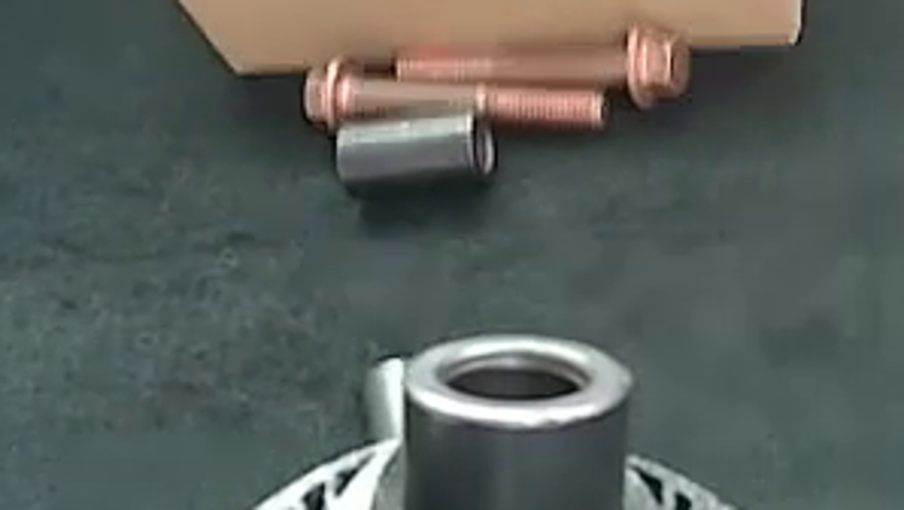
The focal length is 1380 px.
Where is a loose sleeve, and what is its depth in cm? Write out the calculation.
Pixel: (417, 147)
Endpoints: (334, 154), (491, 142)
Apparent size = √((491 - 334)² + (154 - 142)²) = 157 px
True size ≈ 3.8 cm
Depth = focal length · true size / apparent size = 1380 · 3.8 / 157 = 33.4 cm
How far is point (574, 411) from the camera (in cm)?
11.4
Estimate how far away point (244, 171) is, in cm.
35.4
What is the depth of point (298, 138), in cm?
35.5
